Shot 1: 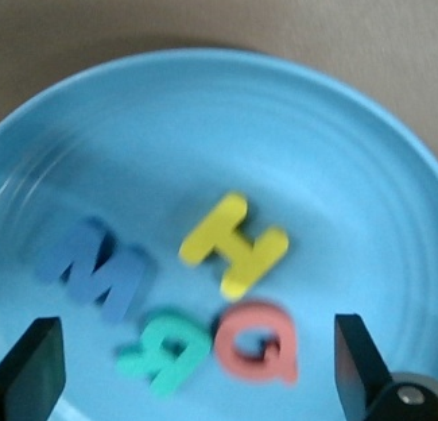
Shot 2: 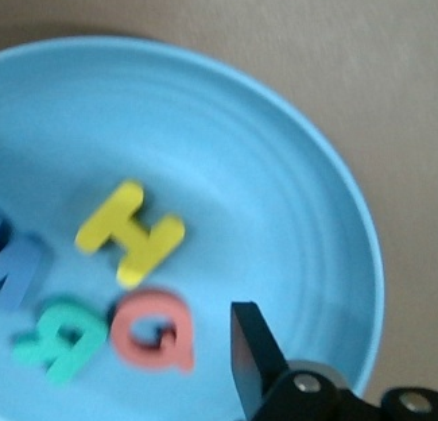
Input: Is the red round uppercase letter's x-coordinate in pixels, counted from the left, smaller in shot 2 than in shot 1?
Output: yes
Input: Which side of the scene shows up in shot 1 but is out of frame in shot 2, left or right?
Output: left
